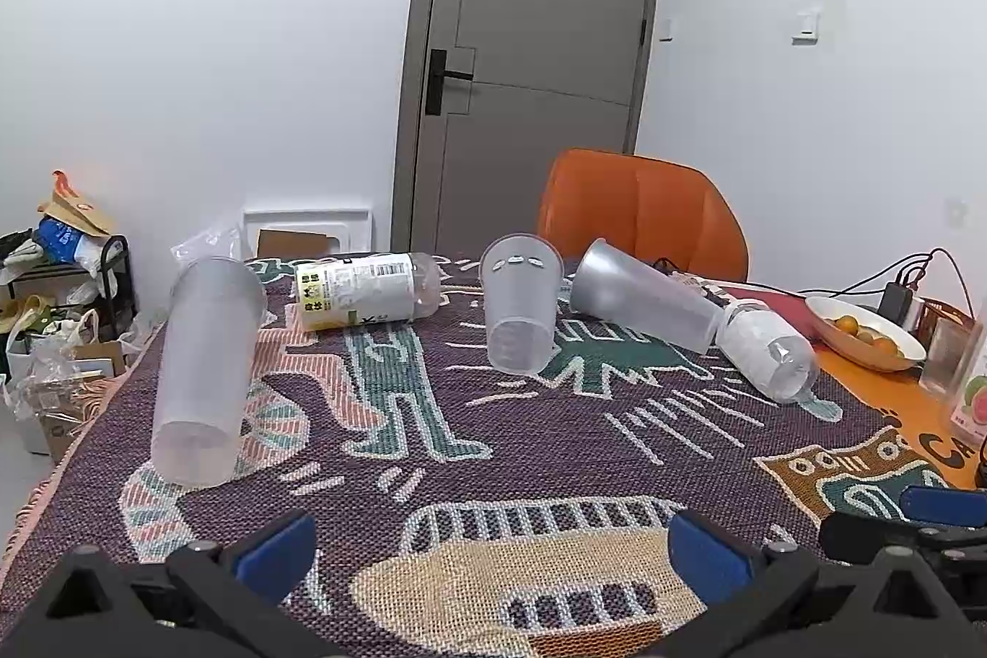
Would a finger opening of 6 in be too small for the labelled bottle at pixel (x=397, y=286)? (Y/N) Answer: N
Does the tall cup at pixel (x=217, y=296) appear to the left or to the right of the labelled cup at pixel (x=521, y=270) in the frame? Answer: left
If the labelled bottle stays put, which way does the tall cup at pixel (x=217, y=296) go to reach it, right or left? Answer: right
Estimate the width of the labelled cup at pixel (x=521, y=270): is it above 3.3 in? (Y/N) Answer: N
